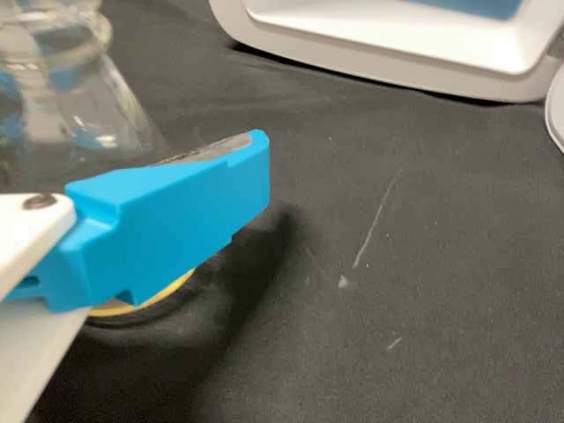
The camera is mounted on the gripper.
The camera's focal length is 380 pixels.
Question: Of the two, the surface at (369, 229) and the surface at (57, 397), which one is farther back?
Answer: The surface at (369, 229).

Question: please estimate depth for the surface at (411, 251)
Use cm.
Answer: About 19.4 cm.

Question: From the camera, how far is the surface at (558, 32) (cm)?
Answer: About 26.5 cm.

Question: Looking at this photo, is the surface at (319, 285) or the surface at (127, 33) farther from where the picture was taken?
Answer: The surface at (127, 33).

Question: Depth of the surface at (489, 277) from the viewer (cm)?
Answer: About 18.8 cm.

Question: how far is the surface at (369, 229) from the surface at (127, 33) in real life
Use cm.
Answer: About 28.4 cm.

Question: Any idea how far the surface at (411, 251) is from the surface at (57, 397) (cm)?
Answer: About 16.3 cm.

